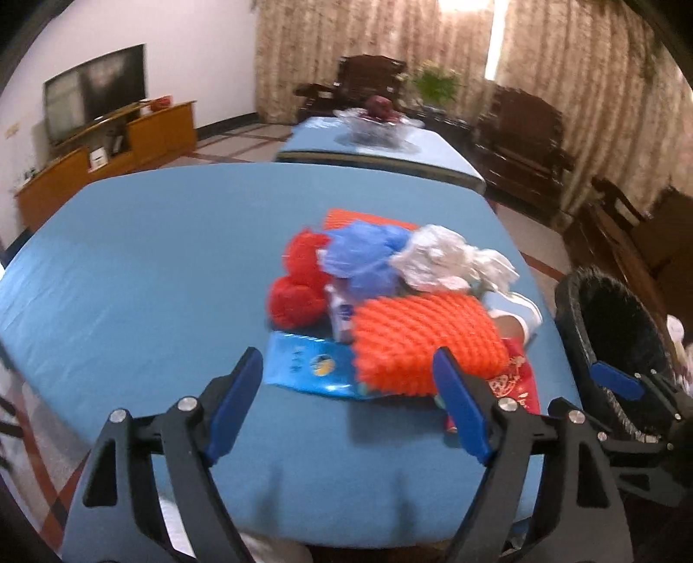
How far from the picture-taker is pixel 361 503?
0.140 meters

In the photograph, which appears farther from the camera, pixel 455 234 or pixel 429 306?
pixel 455 234

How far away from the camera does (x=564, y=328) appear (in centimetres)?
25.5

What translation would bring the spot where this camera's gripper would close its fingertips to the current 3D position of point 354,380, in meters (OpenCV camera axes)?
(0.005, 0.043, 0.076)

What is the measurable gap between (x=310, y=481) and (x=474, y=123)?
2.518 meters

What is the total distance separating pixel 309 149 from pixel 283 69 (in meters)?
3.291

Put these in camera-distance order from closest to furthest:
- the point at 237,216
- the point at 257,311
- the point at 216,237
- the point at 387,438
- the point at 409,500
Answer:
the point at 409,500 → the point at 387,438 → the point at 257,311 → the point at 216,237 → the point at 237,216

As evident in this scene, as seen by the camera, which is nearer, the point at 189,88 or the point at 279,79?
the point at 189,88

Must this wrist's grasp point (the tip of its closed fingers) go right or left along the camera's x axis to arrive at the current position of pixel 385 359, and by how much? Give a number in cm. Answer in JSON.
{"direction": "right", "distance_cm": 2.1}

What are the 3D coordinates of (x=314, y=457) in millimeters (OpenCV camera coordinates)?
(-25, 126, 164)

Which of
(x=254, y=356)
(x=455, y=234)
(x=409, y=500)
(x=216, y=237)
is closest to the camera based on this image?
(x=254, y=356)

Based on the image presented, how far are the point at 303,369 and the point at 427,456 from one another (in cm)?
12.4

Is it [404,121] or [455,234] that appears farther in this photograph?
[404,121]

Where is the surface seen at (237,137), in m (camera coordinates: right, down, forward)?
(-1.320, -1.748, 2.624)

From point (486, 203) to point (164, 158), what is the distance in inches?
114.04

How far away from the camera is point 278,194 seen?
1.431ft

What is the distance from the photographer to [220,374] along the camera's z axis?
203mm

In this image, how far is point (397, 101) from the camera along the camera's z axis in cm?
219.8

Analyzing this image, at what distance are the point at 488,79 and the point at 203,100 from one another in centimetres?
323.2

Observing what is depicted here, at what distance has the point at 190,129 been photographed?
7.027 ft

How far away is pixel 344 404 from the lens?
0.197 metres

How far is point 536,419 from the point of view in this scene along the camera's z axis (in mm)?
64

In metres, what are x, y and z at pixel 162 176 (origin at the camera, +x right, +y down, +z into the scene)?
(-0.472, -0.273, 0.512)

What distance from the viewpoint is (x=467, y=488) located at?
0.145 m

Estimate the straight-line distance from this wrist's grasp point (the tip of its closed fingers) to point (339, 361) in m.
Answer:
0.090

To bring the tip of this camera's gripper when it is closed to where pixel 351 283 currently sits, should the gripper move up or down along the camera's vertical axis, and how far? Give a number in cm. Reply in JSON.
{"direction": "up", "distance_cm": 3.6}

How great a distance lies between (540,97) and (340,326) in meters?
2.930
